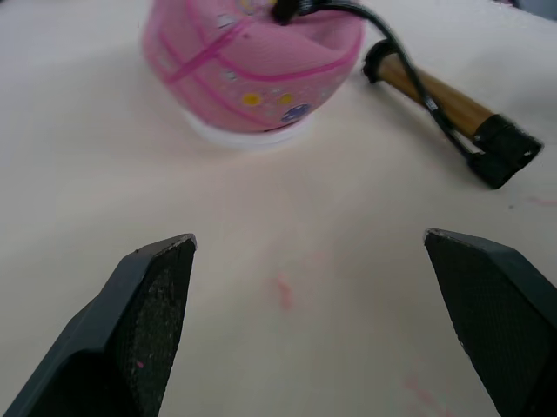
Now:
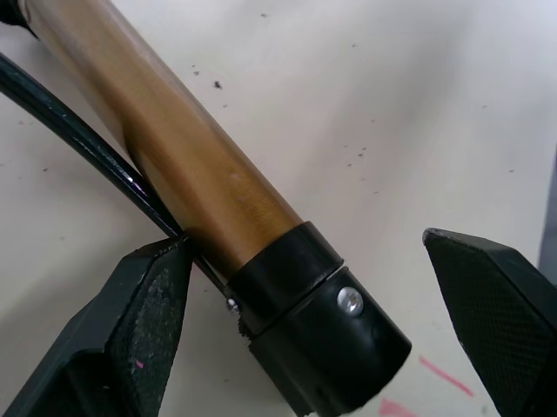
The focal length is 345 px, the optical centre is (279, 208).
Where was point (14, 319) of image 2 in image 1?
[402, 130]
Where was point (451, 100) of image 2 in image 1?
out of view
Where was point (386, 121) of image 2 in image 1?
[526, 104]
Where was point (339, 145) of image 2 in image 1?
[504, 109]
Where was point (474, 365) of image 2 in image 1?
on the gripper
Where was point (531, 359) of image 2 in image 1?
on the gripper
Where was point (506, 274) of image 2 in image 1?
on the gripper
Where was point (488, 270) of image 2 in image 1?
on the gripper
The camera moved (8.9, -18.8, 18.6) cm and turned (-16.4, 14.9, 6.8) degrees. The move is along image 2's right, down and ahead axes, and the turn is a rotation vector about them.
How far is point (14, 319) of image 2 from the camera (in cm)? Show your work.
Same point in image 1: (402, 130)
Lens distortion: small
Corrected for the turn = (402, 130) rotated by (16.4, -14.9, -6.8) degrees = (299, 13)
Parallax in y = 13 - 319 = -306 px
Pixels from centre = 13 - 208 = -195 px
Depth = (focal length * move down - pixels from centre * move ahead) / parallax = (345 * (-18.8) - (-195) * 18.6) / (-306) = (-6486 - (-3627)) / (-306) = -2859 / (-306) = 9.3 cm
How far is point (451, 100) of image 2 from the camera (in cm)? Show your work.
Same point in image 1: out of view, so can't triangulate
Estimated depth ≈ 17.9 cm
